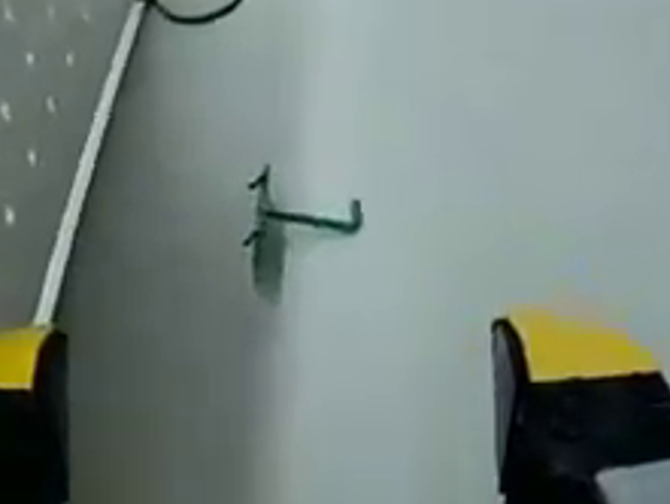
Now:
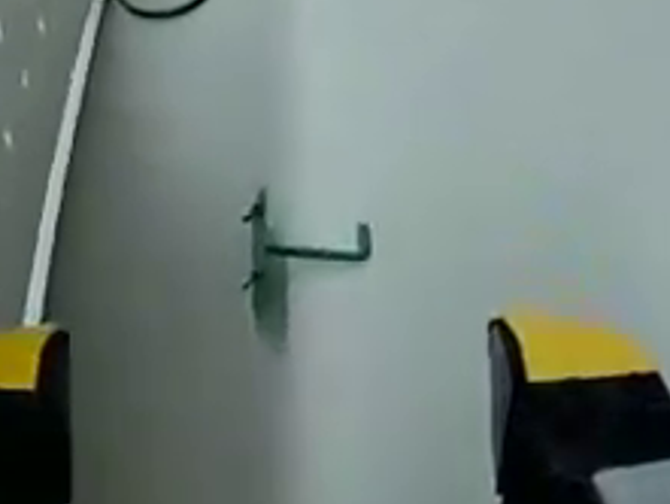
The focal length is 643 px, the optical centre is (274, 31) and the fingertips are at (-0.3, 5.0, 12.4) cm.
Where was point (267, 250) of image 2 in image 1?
[267, 214]
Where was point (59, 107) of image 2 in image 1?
[95, 95]
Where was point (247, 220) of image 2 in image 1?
[251, 187]
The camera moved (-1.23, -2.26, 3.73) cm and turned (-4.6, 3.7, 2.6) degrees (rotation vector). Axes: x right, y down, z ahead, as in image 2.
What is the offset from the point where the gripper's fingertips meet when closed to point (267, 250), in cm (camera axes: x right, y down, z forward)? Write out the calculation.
Same point in image 1: (267, 214)
Lens distortion: small
Without the rotation = (267, 214) rotated by (4.6, -3.7, -2.6) degrees = (233, 161)
Disparity in y = 161 - 250 = -89 px
Pixels from centre = 161 - 31 = 130 px
Depth = (focal length * move down - pixels from centre * move ahead) / disparity = (643 * (-2.26) - 130 * 3.73) / (-89) = (-1453.18 - 484.9) / (-89) = -1938.08 / (-89) = 21.8 cm
Right of the camera: about -0.3 cm
Down from the camera: about 7.7 cm
Offset = (right, down, depth) - fingertips = (-0.3, 7.7, 21.8) - (-0.3, 5.0, 12.4) = (0.0, 2.7, 9.4) cm
Is that point where the fingertips would close? no
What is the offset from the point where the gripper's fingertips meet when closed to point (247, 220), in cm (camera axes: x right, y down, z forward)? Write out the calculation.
Same point in image 1: (251, 187)
Lens distortion: small
Without the rotation = (251, 187) rotated by (4.6, -3.7, -2.6) degrees = (216, 136)
Disparity in y = 136 - 220 = -84 px
Pixels from centre = 136 - 31 = 105 px
Depth = (focal length * move down - pixels from centre * move ahead) / disparity = (643 * (-2.26) - 105 * 3.73) / (-84) = (-1453.18 - 391.65) / (-84) = -1844.83 / (-84) = 22.0 cm
Right of the camera: about -1.0 cm
Down from the camera: about 6.6 cm
Offset = (right, down, depth) - fingertips = (-1.0, 6.6, 22.0) - (-0.3, 5.0, 12.4) = (-0.7, 1.6, 9.6) cm
Is that point where the fingertips would close? no
